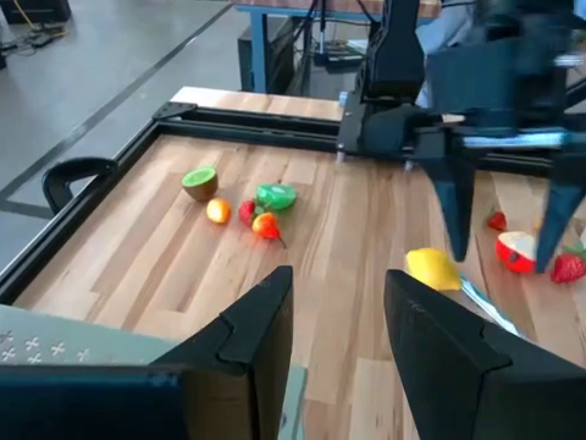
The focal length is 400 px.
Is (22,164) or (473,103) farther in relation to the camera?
(22,164)

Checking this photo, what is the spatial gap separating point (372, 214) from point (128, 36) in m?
3.93

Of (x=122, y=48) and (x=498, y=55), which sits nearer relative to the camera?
(x=498, y=55)

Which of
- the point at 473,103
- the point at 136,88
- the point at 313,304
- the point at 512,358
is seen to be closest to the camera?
the point at 512,358

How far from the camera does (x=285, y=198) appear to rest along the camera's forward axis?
516 mm

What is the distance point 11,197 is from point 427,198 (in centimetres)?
212.7

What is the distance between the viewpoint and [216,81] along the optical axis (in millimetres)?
2969

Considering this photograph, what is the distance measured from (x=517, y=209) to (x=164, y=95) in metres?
2.69

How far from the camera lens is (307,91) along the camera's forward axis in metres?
2.55

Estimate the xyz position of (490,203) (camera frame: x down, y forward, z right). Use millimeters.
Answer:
(-23, 542, 275)

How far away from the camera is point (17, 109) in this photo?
2.67 meters

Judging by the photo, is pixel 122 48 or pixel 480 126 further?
pixel 122 48

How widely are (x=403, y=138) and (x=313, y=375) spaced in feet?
0.74

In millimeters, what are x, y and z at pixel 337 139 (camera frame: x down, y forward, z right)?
(-126, 624, 71)

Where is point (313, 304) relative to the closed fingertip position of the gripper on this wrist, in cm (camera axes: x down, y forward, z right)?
(7.0, 31.1, 0.9)

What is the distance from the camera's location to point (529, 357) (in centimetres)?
6.0

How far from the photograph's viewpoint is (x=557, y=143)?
0.732 feet

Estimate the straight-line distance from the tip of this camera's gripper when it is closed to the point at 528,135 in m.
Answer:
0.19

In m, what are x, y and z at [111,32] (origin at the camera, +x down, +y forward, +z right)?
(-1.772, 3.761, -1.712)

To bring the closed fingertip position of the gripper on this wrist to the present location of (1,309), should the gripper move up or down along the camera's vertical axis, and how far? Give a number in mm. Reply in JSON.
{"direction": "down", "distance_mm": 33}

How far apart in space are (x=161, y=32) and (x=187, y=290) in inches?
156.46

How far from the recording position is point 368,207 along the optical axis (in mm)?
540

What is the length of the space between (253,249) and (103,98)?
109.01 inches

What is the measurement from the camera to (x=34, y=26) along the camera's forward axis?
375.4 cm

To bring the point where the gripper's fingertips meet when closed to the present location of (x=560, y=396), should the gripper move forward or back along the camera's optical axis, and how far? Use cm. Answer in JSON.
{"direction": "back", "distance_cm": 6.6}

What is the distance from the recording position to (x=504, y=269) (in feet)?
1.49

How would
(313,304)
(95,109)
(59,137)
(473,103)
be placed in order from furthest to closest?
(95,109)
(59,137)
(313,304)
(473,103)
